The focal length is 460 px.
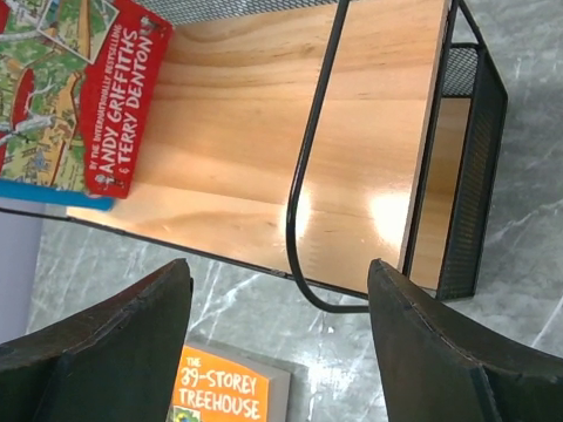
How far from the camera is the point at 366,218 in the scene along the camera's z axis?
227mm

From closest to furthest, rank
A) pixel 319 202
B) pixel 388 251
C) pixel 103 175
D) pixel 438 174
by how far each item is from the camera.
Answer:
pixel 388 251 < pixel 319 202 < pixel 103 175 < pixel 438 174

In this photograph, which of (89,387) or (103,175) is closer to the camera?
(89,387)

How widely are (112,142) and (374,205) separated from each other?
0.19m

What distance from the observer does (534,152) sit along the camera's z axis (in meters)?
0.34

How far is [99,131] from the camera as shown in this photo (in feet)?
1.01

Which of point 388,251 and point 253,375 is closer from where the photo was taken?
point 388,251

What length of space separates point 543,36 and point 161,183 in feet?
1.00

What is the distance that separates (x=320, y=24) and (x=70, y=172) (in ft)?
0.60

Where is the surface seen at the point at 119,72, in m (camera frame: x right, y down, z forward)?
(-0.107, -0.091, 0.305)

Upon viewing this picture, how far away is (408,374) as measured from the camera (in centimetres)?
9.4

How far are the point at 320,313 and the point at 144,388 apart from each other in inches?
12.93

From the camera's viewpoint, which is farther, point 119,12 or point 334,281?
point 119,12

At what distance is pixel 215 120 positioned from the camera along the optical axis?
294 mm

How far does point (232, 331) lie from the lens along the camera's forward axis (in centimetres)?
47.8

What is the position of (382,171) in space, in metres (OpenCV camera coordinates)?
(0.050, -0.019, 0.225)

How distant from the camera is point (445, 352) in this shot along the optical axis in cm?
7.4

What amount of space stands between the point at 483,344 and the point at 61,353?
0.07 meters

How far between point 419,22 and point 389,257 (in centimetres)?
11.5

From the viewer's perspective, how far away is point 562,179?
325mm

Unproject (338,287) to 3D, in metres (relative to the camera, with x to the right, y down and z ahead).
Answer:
(0.029, 0.039, 0.232)

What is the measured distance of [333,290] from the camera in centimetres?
23.7

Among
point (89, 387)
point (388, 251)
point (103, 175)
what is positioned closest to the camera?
point (89, 387)
